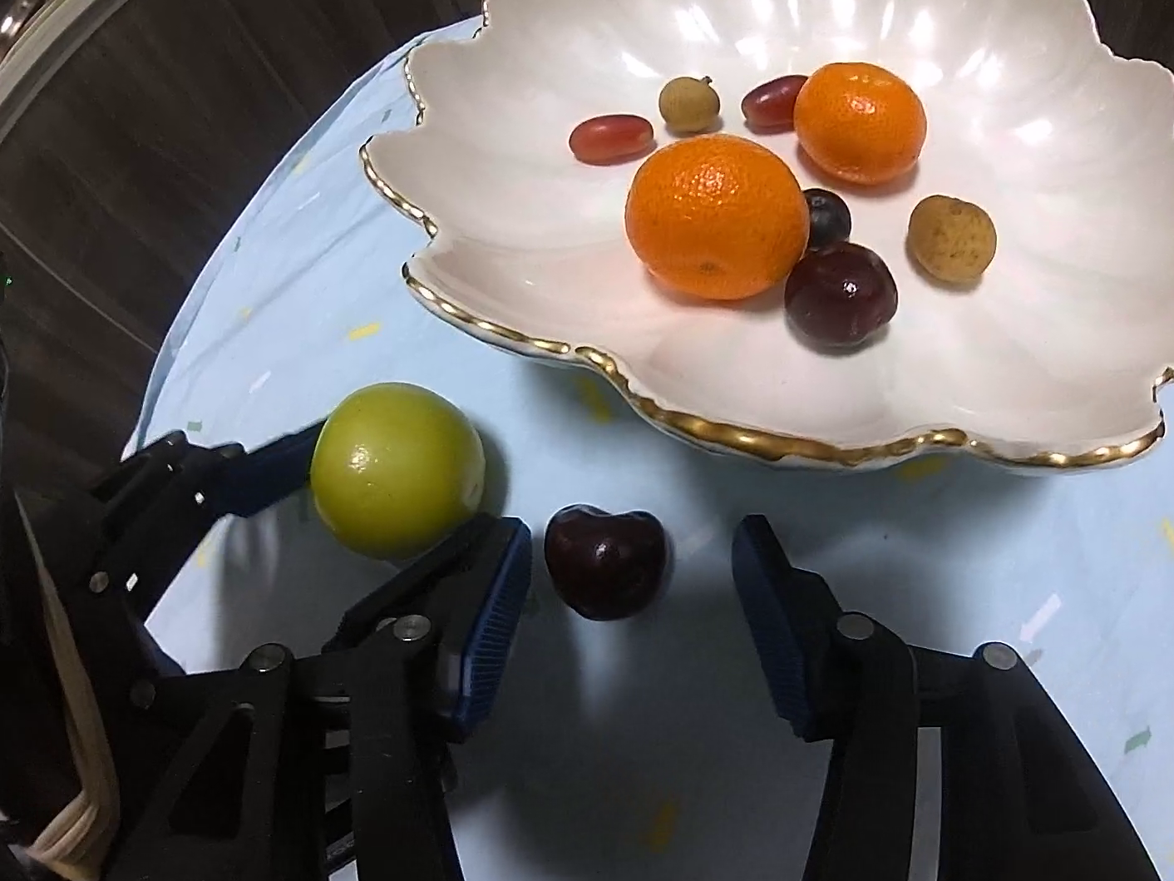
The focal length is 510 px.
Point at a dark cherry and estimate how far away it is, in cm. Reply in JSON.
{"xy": [607, 559], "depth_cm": 10.9}
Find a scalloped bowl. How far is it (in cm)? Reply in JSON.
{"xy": [732, 11], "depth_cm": 19.6}
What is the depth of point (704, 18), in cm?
19.9
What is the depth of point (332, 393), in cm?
17.0
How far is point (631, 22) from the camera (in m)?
0.194
